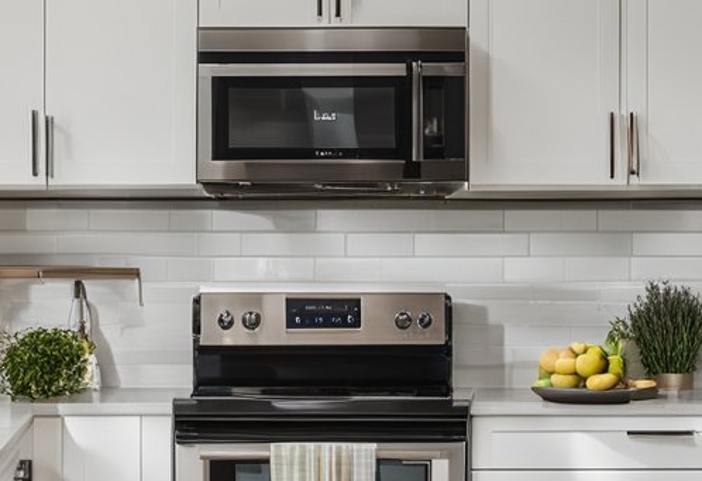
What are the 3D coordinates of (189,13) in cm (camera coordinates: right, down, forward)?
(-40, -56, 316)

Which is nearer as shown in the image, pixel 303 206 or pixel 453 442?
pixel 453 442

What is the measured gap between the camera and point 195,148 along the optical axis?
10.4 feet

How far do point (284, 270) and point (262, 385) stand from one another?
37cm

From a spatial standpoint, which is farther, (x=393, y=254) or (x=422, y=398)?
(x=393, y=254)

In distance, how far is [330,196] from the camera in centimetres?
337

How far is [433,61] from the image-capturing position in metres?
3.11

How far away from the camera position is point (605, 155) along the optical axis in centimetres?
312

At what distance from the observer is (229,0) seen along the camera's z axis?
10.4 feet

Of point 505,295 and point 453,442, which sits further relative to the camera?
point 505,295

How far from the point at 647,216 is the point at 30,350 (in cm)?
168

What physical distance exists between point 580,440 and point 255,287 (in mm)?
972

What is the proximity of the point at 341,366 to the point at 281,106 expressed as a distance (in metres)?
0.68

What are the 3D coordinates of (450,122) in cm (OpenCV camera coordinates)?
(25, -29, 310)

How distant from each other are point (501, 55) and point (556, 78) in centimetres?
15

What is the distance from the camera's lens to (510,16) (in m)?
3.14

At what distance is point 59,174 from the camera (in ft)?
10.4

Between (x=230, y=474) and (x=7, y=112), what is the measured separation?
3.55ft

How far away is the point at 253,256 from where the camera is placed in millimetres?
3456

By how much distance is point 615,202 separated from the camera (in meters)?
3.41

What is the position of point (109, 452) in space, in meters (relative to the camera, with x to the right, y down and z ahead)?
(-0.56, 0.49, 2.89)
